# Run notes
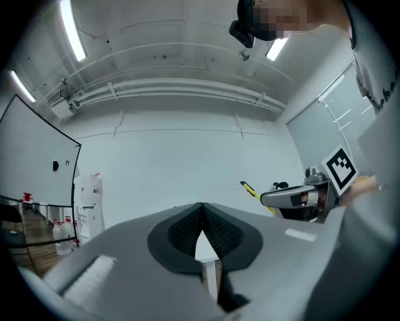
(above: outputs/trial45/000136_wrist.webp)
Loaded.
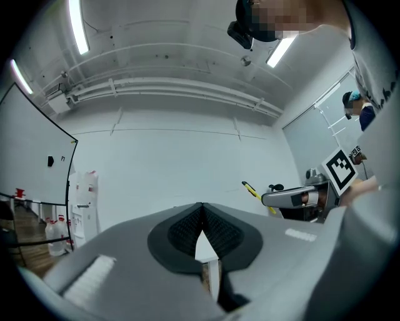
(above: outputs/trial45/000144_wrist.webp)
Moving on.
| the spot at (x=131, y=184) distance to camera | 3.6 feet. |
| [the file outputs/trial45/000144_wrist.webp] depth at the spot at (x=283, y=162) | 6.5 feet. |
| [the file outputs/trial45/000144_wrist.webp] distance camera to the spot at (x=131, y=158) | 4.0 feet. |
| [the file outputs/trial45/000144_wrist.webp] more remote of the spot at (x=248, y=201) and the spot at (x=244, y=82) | The spot at (x=244, y=82). |
